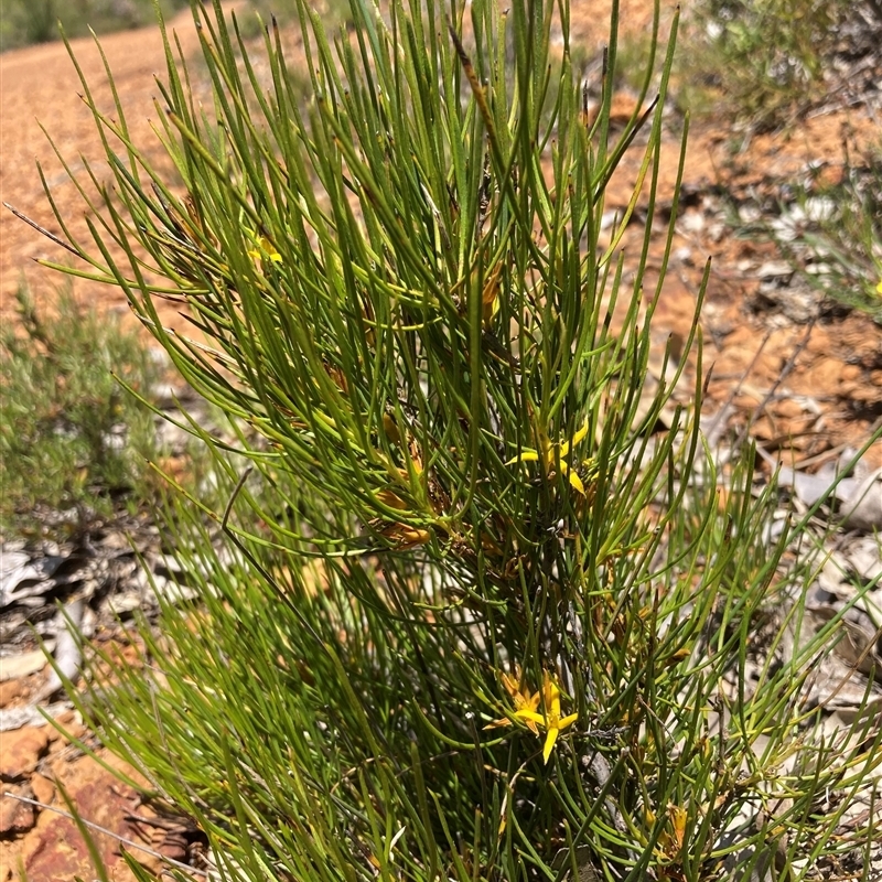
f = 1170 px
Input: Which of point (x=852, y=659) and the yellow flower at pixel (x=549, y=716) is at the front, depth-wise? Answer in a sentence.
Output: I'd say the yellow flower at pixel (x=549, y=716).
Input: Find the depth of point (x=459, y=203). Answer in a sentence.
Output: It's 27 cm away.
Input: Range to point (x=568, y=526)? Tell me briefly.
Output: Looks like 30 cm.
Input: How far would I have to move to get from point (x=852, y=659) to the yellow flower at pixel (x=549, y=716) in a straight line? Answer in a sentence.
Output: It's about 18 cm.
